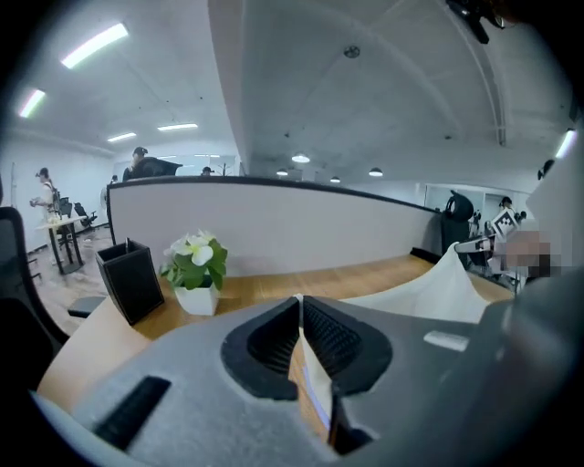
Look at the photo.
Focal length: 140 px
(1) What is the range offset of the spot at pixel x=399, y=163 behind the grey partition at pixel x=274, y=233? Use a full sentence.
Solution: Compared with the grey partition at pixel x=274, y=233, the spot at pixel x=399, y=163 is farther from the lens by 4225 mm.
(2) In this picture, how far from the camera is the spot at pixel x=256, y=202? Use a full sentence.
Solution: The distance between the lens and the spot at pixel x=256, y=202 is 307 mm.
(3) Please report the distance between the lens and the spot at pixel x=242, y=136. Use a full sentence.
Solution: In this image, the depth of the spot at pixel x=242, y=136 is roughly 2285 mm.
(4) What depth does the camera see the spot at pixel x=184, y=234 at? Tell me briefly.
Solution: The depth of the spot at pixel x=184, y=234 is 269 mm.
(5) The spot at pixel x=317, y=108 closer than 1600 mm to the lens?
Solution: No.
